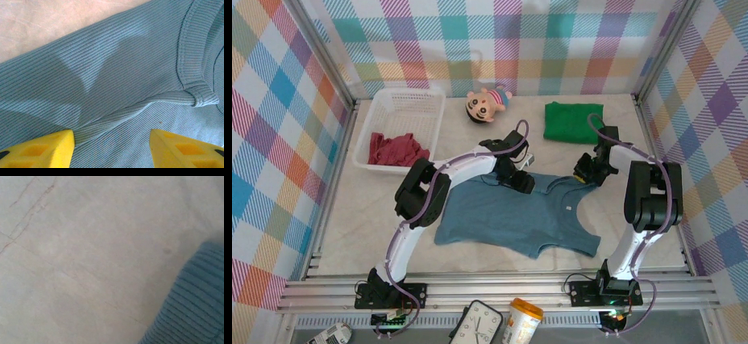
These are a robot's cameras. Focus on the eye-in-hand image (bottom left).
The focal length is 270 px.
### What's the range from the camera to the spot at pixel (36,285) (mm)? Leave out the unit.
106

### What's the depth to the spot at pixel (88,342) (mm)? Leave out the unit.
103

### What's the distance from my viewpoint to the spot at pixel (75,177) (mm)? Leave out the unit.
84

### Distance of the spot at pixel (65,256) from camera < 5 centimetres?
nope

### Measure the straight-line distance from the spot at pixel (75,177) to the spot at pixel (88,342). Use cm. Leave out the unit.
6.0

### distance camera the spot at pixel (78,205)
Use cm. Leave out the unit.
8.7

